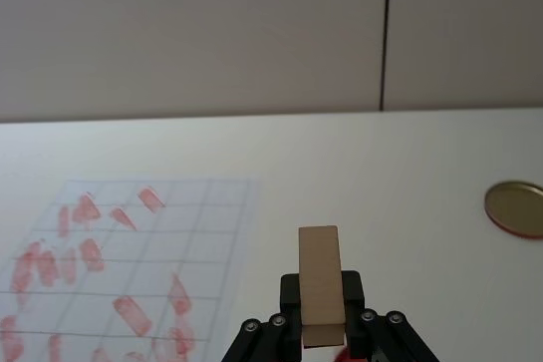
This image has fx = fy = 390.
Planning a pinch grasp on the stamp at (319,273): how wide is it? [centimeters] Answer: 1.7 centimeters
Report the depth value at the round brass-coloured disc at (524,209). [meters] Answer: 0.344 meters
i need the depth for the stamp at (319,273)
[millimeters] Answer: 159 millimeters
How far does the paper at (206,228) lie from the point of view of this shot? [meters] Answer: 0.353 meters
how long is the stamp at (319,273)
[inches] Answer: 1.9 inches
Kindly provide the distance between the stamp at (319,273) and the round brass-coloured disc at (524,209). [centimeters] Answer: 26.2 centimeters
